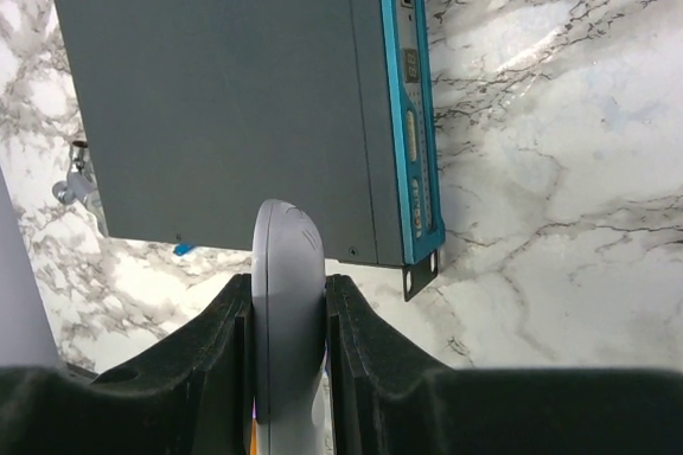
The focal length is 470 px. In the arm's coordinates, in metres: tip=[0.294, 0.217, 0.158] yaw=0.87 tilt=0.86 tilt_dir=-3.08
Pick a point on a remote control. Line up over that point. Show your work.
Remote control: at (288, 294)
Spot straight below the gripper: (463, 200)
Error right in the picture ≈ 0.013 m (as if seen from straight overhead; perspective puts the point's pixel left of the landing spot)
Error up in the picture ≈ 0.007 m (as if seen from straight overhead; perspective puts the point's pixel below the landing spot)
Picture right, in the arm's axes = (cos(yaw), sin(yaw)) = (cos(0.87), sin(0.87)) = (0.645, 0.764)
Picture up, in the arm's axes = (-sin(yaw), cos(yaw)) = (-0.764, 0.645)
Move = error right × picture right + error up × picture up = 0.013 × (0.645, 0.764) + 0.007 × (-0.764, 0.645) = (0.003, 0.014) m
New position = tip + move = (0.294, 0.217) + (0.003, 0.014) = (0.297, 0.231) m
Distance to move = √(0.003² + 0.014²) = 0.014 m
Lined up already (within 0.02 m)? 0.014 < 0.02, so yes
